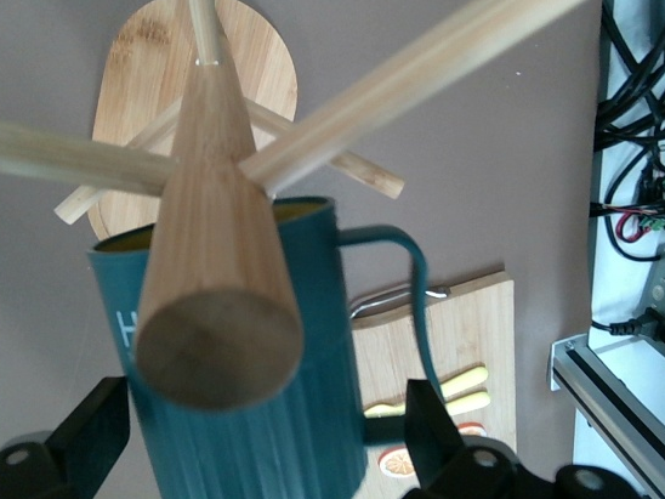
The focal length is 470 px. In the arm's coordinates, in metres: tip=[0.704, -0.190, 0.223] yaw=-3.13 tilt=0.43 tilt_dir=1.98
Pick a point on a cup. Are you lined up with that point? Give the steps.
Cup: pixel (285, 454)
Where the gripper would land: (230, 175)
Error right in the picture ~ 0.001 m
Error up in the picture ~ 0.020 m, ignoring height (the point only appears below the landing spot because of the viewpoint)
Picture right, in the arm's axes = (cos(yaw), sin(yaw)) = (cos(-3.13), sin(-3.13)) = (-1.000, -0.012)
Picture up, in the arm's axes = (-sin(yaw), cos(yaw)) = (0.012, -1.000)
Move = error right * picture right + error up * picture up = 0.001 * (-1.000, -0.012) + 0.020 * (0.012, -1.000) = (-0.001, -0.020) m
New position = tip + move = (0.704, -0.190) + (-0.001, -0.020) = (0.703, -0.210) m
Distance to move = sqrt((-0.001)**2 + (-0.020)**2) = 0.02002 m
Lined up (within 0.02 m)? 0.02002 >= 0.02, so no
